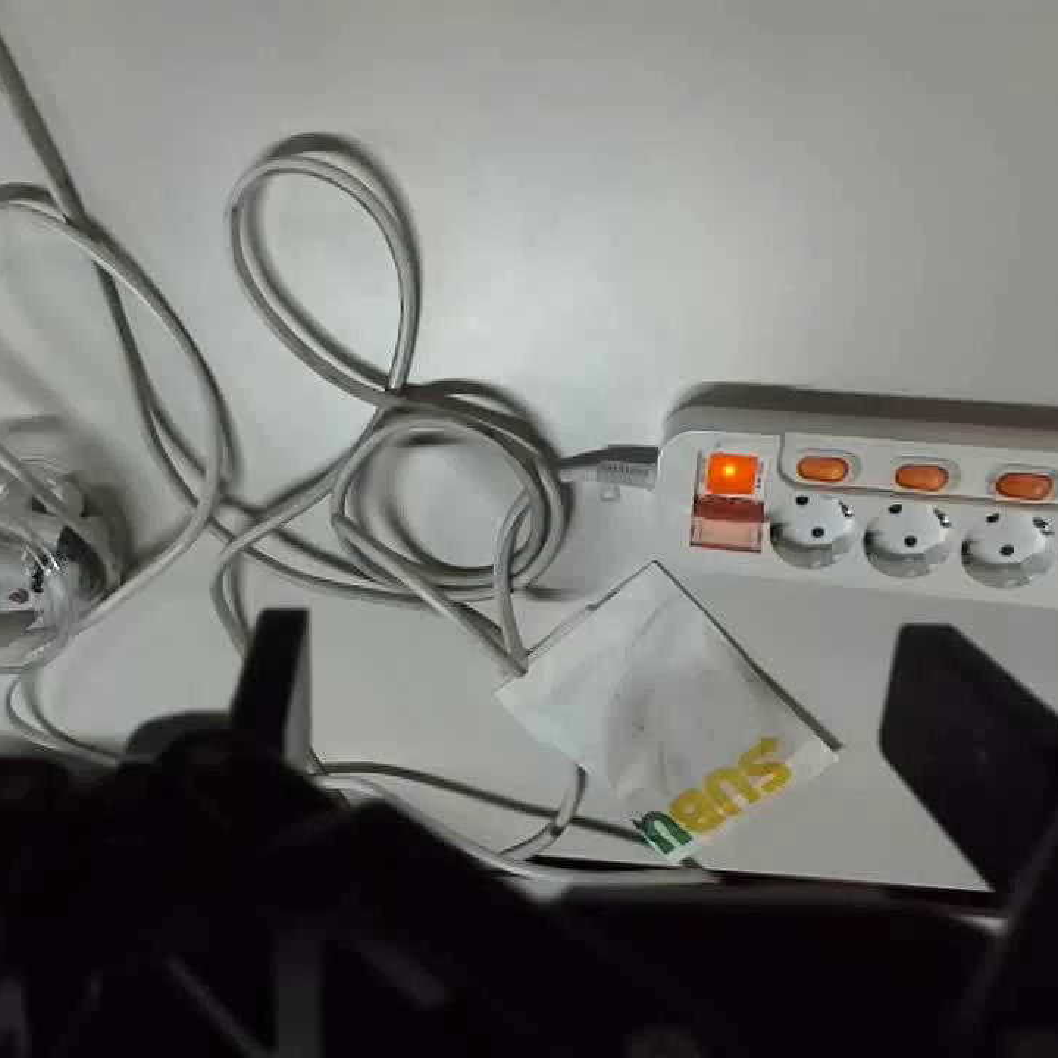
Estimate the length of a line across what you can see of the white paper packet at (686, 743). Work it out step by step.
Physical span: about 14.9 cm
Endpoints: (572, 625), (750, 809)
Span in pixels = sqrt((750 - 572)^2 + (809 - 625)^2) = 256 px
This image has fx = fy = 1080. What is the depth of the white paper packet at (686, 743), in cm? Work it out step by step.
Distance from the camera = focal length * physical span / span in pixels = 1080 * 14.9 / 256 = 62.9 cm
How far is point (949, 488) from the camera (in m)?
0.49
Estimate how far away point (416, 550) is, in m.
0.62
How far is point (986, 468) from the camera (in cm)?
48.0
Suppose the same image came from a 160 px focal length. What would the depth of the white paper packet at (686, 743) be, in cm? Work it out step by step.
Distance from the camera = focal length * physical span / span in pixels = 160 * 14.9 / 256 = 9.3 cm
